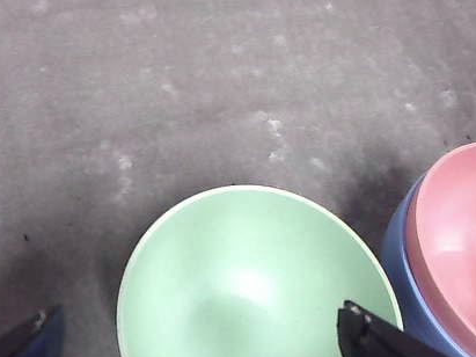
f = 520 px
If the green bowl at (238, 282) were picked up and set down at the blue bowl at (420, 323), it would have traveled across the image to the right.
The vertical direction in the image that takes the gripper toward the blue bowl at (420, 323) is down.
